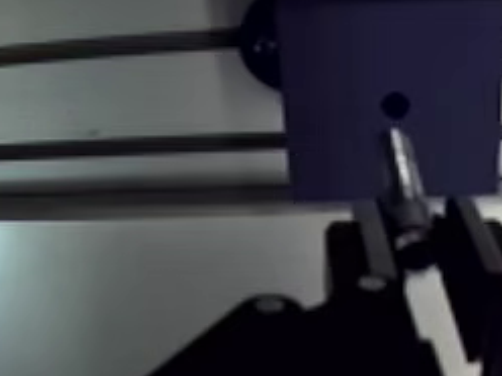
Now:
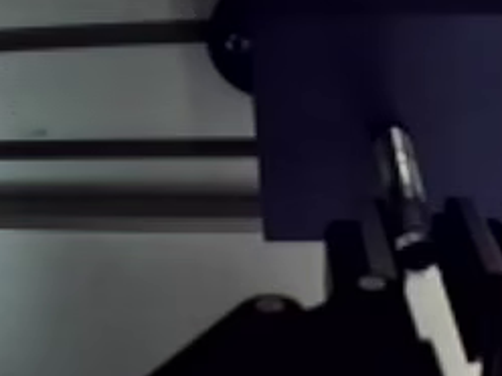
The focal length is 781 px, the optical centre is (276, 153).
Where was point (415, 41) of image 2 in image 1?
[410, 28]
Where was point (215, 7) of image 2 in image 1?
[245, 15]
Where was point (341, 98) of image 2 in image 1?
[351, 78]
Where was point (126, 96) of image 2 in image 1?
[168, 97]
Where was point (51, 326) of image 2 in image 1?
[99, 314]
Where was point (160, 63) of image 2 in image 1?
[198, 68]
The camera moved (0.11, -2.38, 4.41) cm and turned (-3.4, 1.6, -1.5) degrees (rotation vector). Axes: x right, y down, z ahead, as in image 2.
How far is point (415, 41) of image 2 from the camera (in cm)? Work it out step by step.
Match in image 1: (410, 28)
Lens distortion: small
Without the rotation = (410, 28) rotated by (3.4, -1.6, 1.5) degrees = (393, -16)
Disparity in y = -16 - 41 = -57 px
Pixels from centre = -16 - 153 = -169 px
Depth = (focal length * move down - pixels from centre * move ahead) / disparity = (781 * (-2.38) - (-169) * 4.41) / (-57) = (-1858.78 - (-745.29)) / (-57) = -1113.49 / (-57) = 19.5 cm
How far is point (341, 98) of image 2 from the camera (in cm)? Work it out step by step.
Match in image 1: (351, 78)
Lens distortion: small
Without the rotation = (351, 78) rotated by (3.4, -1.6, 1.5) degrees = (332, 33)
Disparity in y = 33 - 98 = -65 px
Pixels from centre = 33 - 153 = -120 px
Depth = (focal length * move down - pixels from centre * move ahead) / disparity = (781 * (-2.38) - (-120) * 4.41) / (-65) = (-1858.78 - (-529.2)) / (-65) = -1329.58 / (-65) = 20.5 cm
